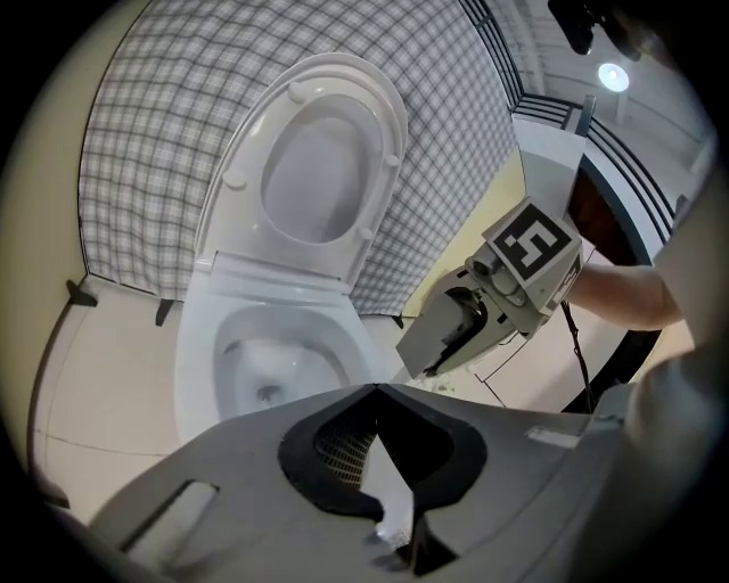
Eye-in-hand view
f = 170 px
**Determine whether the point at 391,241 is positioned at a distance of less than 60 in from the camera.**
Yes.

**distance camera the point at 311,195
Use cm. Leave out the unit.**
35.0

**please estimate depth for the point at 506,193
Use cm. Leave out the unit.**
108.2

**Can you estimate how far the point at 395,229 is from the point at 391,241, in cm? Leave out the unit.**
7.1

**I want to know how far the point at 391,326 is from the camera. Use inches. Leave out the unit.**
53.7

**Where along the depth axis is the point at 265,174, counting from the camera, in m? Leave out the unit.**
0.255

